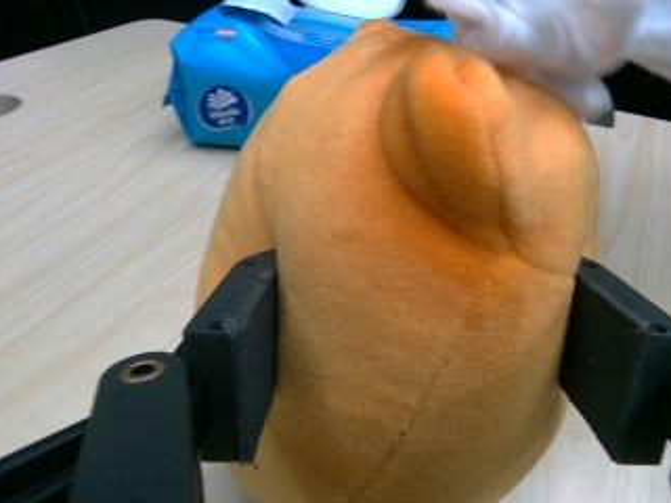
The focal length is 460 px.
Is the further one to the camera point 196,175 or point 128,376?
point 196,175

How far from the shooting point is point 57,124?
1.140 ft

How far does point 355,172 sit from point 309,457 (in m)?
0.05

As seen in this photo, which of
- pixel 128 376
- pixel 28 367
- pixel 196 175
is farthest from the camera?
pixel 196 175

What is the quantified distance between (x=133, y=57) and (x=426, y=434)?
0.48 m

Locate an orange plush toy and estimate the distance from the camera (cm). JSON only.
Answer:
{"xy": [399, 273], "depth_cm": 7.5}

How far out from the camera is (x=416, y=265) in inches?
2.93

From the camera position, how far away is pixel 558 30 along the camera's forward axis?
78 millimetres

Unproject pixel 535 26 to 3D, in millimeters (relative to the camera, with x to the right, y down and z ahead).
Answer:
(34, -38, 75)

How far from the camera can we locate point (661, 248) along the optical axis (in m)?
0.23

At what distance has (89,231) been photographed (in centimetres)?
25.3

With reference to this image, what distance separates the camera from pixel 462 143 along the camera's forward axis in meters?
0.07

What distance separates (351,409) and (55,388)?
151 mm

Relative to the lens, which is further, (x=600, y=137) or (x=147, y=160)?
(x=600, y=137)

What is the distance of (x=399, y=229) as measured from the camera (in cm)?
7.5

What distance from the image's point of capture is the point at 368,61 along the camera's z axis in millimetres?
85

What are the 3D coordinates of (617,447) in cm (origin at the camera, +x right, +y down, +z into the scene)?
(4.7, 3.3, 7.2)

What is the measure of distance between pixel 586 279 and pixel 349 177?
0.05 m
